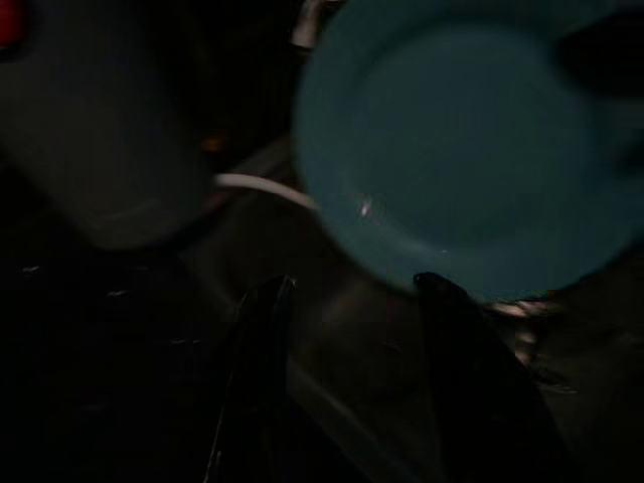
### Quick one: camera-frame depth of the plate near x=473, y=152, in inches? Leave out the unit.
9.3

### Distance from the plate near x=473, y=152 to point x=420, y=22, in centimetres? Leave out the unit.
7.7

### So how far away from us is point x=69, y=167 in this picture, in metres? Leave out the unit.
0.236

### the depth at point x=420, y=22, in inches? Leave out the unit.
8.6

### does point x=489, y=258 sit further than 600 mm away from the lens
no

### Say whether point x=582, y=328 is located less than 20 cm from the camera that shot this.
no

